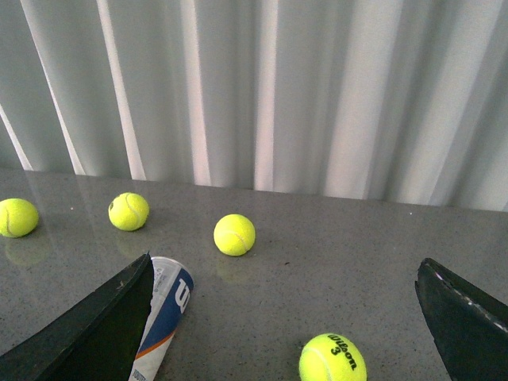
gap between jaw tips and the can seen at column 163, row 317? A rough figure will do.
~283 millimetres

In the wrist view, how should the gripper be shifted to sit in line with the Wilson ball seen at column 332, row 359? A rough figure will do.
right: 66 millimetres / down: 214 millimetres

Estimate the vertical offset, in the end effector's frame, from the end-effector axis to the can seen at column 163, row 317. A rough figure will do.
down: 214 millimetres

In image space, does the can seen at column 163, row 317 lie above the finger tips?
no

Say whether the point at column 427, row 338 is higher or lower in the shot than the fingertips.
lower

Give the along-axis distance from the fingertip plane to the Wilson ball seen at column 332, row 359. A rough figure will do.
~103 millimetres

